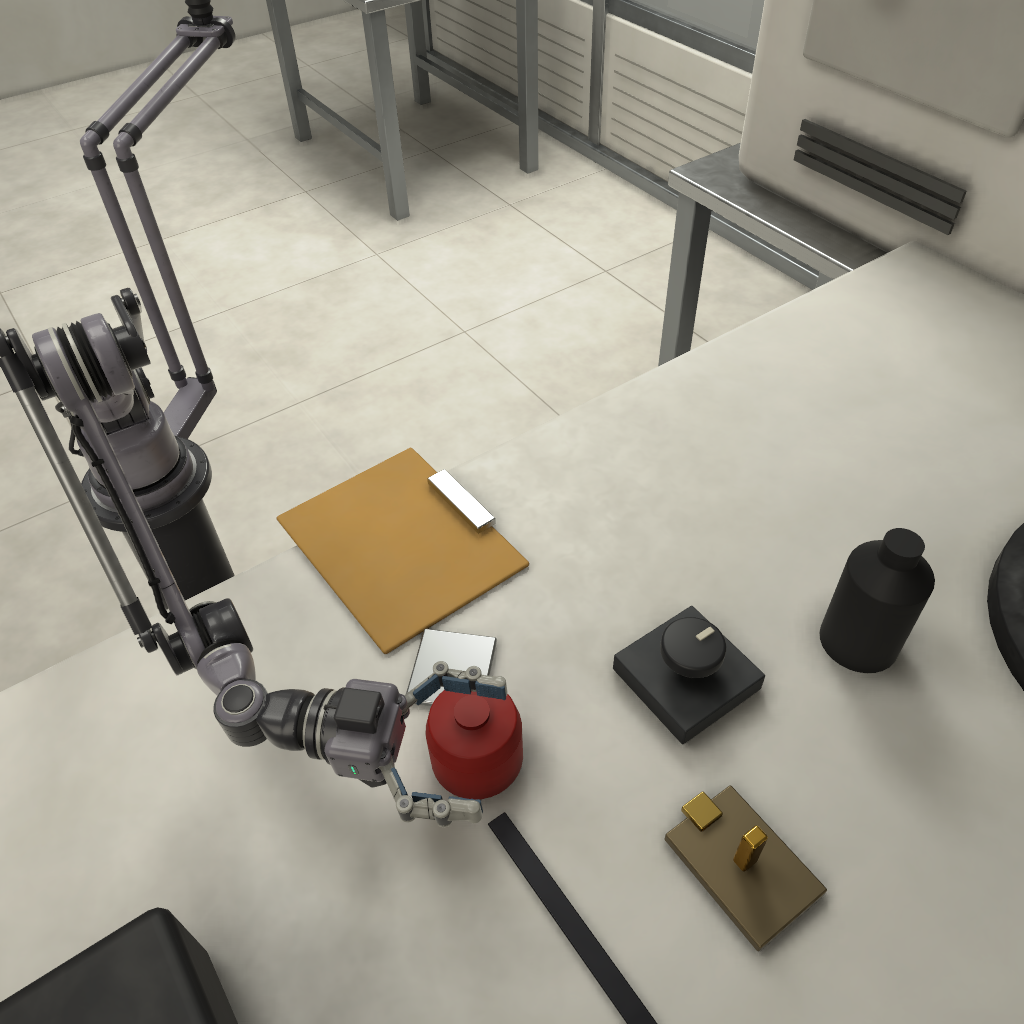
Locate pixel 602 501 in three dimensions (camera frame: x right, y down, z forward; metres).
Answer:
(0.124, -0.014, 1.196)

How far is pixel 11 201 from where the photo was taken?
3.584 meters

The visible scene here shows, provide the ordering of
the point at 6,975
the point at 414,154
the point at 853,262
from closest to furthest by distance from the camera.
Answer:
the point at 6,975
the point at 853,262
the point at 414,154

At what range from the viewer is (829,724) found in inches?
37.81

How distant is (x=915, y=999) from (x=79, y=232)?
11.983 feet

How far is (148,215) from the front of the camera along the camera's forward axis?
3.691 ft

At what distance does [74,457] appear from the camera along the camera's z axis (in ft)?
8.310

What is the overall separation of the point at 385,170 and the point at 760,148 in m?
1.829

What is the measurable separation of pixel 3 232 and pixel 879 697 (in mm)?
3655

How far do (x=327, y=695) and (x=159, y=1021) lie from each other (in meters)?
0.275

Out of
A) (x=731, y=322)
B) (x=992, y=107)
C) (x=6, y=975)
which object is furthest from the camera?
(x=731, y=322)

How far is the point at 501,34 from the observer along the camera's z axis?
152.66 inches

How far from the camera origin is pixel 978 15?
1338 millimetres

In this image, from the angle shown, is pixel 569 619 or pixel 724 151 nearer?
pixel 569 619

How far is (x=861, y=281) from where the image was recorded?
153.6cm

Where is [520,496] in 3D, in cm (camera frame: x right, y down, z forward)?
(1.2, -2.1, 120.6)

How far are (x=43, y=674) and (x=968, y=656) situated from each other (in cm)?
108.2

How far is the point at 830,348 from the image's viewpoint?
1.410 m

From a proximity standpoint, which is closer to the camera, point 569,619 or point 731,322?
point 569,619

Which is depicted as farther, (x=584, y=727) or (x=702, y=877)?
(x=584, y=727)

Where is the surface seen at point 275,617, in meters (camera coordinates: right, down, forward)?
(-0.291, 0.130, 1.079)

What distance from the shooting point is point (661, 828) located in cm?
88.7

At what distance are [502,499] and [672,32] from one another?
2.565 meters
